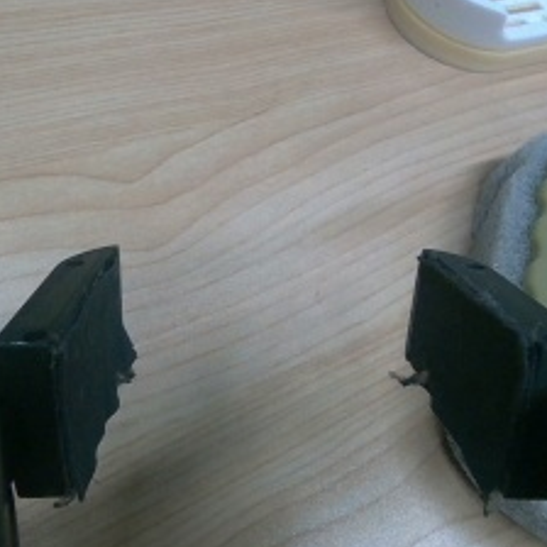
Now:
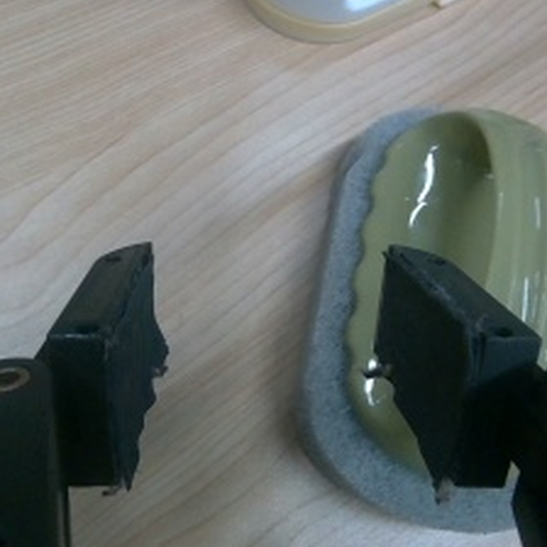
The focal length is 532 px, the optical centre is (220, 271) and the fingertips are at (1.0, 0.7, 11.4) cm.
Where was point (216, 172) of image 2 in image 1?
[359, 161]
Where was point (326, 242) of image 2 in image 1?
[480, 243]
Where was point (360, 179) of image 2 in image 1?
[526, 184]
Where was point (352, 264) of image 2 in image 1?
[523, 262]
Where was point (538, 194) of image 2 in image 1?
out of view
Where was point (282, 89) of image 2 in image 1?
[425, 101]
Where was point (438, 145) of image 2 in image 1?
out of view
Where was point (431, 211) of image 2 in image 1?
out of view
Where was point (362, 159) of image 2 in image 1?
[527, 166]
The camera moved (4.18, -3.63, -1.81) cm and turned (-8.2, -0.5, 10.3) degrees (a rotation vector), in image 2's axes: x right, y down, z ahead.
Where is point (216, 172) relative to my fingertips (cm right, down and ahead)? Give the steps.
In image 1: (359, 161)
Lens distortion: small
Corrected for the turn = (359, 161) rotated by (8.2, 0.5, -10.3) degrees = (340, 54)
Disparity in x = 340 - 216 = 124 px
Pixels from centre = 340 - 220 = 120 px
Depth = (focal length * move right - pixels from centre * move ahead) / disparity = (532 * 4.18 - 120 * (-1.81)) / 124 = (2223.76 - (-217.2)) / 124 = 2440.96 / 124 = 19.7 cm
Right of the camera = (x - centre x) * depth / focal length = (216 - 220) * 19.7 / 532 = -0.1 cm
Down from the camera = (y - centre y) * depth / focal length = (172 - 271) * 19.7 / 532 = -3.7 cm
From the fingertips = (right, down, depth) - fingertips = (-0.1, -3.7, 19.7) - (1.0, 0.7, 11.4) = (-1.1, -4.4, 8.3) cm
Between the fingers? no
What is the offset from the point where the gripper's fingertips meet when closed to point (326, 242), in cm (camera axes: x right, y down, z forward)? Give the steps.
In image 1: (480, 243)
Lens distortion: small
Corrected for the turn = (480, 243) rotated by (8.2, 0.5, -10.3) degrees = (476, 117)
Disparity in x = 476 - 326 = 150 px
Pixels from centre = 476 - 220 = 256 px
Depth = (focal length * move right - pixels from centre * move ahead) / disparity = (532 * 4.18 - 256 * (-1.81)) / 150 = (2223.76 - (-463.36)) / 150 = 2687.12 / 150 = 17.9 cm
Right of the camera = (x - centre x) * depth / focal length = (326 - 220) * 17.9 / 532 = 3.6 cm
Down from the camera = (y - centre y) * depth / focal length = (242 - 271) * 17.9 / 532 = -1.0 cm
From the fingertips = (right, down, depth) - fingertips = (3.6, -1.0, 17.9) - (1.0, 0.7, 11.4) = (2.6, -1.7, 6.5) cm
Between the fingers? no
